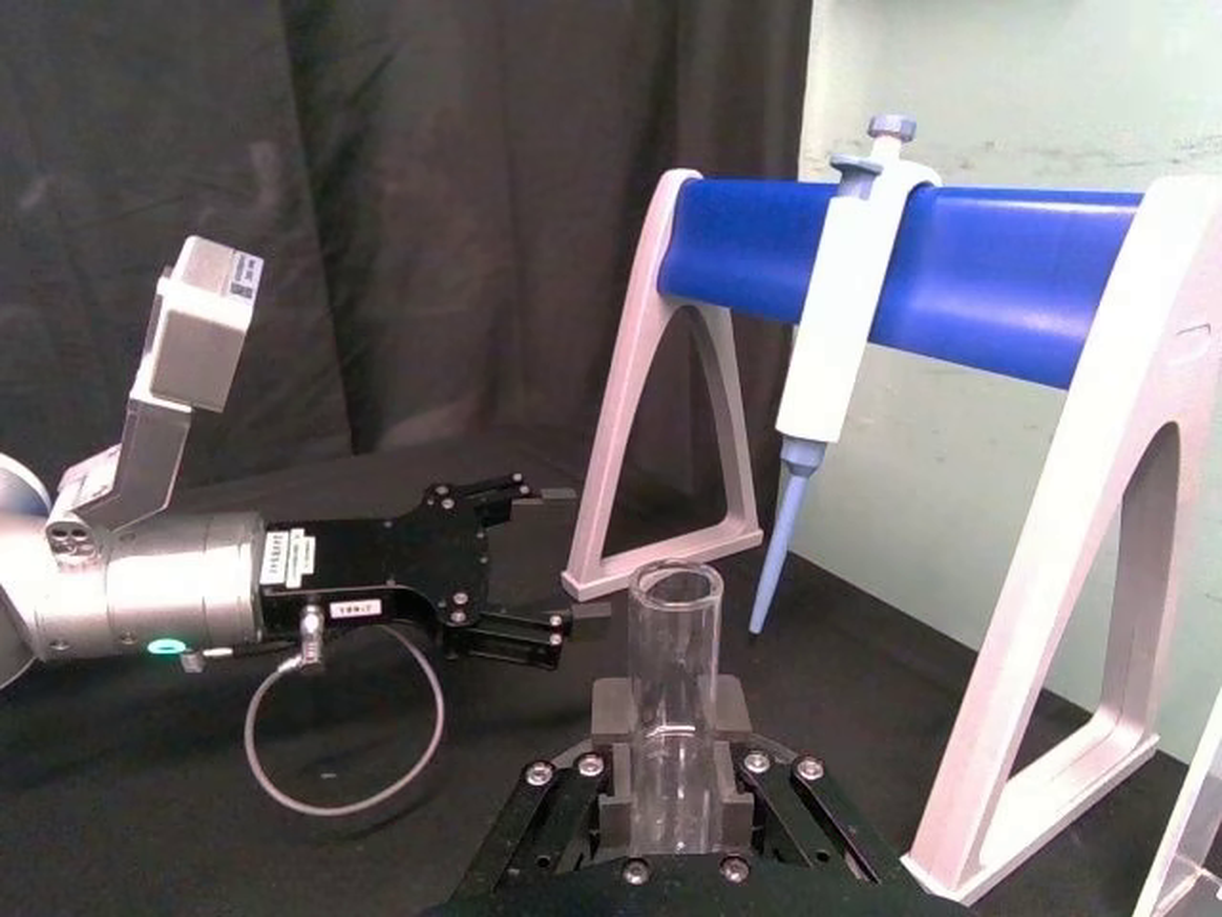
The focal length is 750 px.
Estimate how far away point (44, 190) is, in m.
0.57
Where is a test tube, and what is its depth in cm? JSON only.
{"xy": [673, 581], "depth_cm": 14.2}
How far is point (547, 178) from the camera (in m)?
0.76
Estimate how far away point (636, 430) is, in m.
0.92
